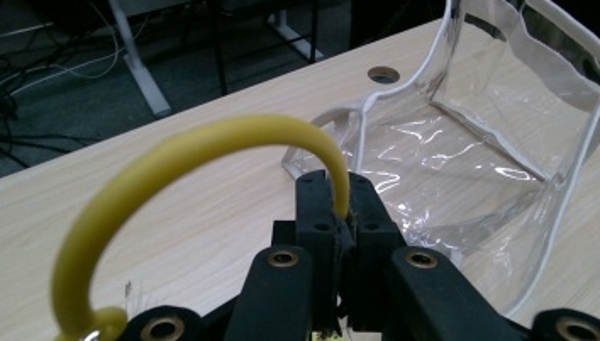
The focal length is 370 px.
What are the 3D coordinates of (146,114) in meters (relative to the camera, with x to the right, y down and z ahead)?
(-0.636, -0.231, 1.530)

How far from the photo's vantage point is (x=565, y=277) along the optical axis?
0.350m

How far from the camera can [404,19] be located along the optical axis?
159.8 cm

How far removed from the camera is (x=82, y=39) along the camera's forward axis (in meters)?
1.920

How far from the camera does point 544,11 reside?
11.85 inches

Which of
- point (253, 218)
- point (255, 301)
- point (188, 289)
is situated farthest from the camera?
point (253, 218)

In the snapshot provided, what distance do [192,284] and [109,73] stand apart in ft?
5.543

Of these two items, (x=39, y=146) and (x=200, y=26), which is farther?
(x=200, y=26)

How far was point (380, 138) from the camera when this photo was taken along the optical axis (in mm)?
479

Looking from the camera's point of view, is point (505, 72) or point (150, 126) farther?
point (150, 126)

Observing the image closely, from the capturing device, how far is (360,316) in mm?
85

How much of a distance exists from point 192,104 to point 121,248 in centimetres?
129.1

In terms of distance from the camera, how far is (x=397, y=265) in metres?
0.073

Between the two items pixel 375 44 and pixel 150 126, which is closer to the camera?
pixel 150 126

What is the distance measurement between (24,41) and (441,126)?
2189mm

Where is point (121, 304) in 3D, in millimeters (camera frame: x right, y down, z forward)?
(-163, 122, 328)

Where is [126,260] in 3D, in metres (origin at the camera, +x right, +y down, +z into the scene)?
(-0.172, 0.089, 0.359)

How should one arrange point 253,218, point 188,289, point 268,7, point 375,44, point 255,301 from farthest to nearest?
1. point 268,7
2. point 375,44
3. point 253,218
4. point 188,289
5. point 255,301

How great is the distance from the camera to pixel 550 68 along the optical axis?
325 mm

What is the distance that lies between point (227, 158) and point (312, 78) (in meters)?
0.205

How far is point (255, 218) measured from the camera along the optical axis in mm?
395

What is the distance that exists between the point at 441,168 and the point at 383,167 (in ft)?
0.228

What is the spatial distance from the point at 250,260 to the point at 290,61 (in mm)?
1552
